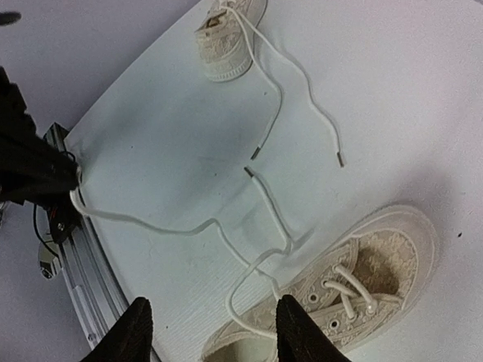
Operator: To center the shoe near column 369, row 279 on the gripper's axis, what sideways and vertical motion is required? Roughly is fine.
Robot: Move the gripper 13cm to the right and 9cm down.
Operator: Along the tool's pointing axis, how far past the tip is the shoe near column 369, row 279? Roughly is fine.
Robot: 8cm ahead.
